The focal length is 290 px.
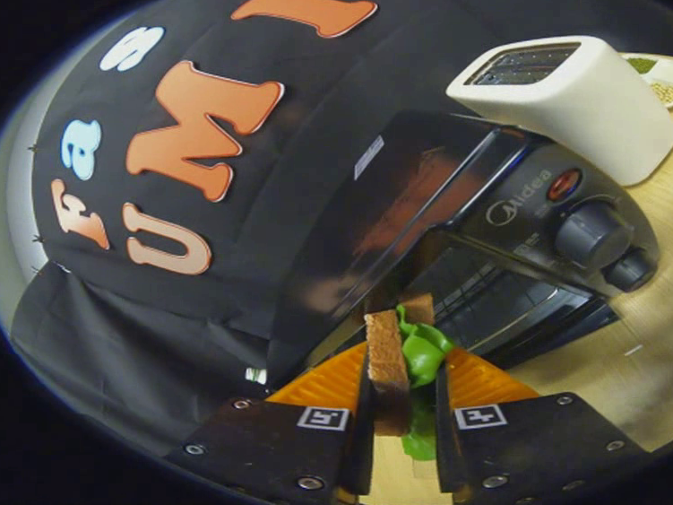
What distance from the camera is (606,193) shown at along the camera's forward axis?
8.4cm

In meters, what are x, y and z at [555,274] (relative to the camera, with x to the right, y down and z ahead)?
(0.109, 0.014, 0.118)

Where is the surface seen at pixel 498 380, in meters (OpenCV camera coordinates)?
(0.056, 0.056, 0.087)

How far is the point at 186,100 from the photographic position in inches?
19.39

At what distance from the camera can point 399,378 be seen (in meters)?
0.10

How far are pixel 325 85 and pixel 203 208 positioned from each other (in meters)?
0.44

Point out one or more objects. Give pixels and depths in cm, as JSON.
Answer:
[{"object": "sandwich", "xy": [395, 367], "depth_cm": 10.9}]

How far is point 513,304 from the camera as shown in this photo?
228 millimetres

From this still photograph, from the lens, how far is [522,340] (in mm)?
211

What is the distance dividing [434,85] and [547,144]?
523 millimetres

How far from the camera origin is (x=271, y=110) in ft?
1.72

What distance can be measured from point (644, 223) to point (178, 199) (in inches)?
32.59

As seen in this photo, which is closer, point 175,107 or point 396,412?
point 396,412

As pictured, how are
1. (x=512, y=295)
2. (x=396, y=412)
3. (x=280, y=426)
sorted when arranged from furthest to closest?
(x=512, y=295)
(x=396, y=412)
(x=280, y=426)

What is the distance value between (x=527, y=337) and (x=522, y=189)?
0.631ft

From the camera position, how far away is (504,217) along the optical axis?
3.78 inches

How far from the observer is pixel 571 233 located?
92 millimetres

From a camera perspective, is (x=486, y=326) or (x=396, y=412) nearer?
(x=396, y=412)
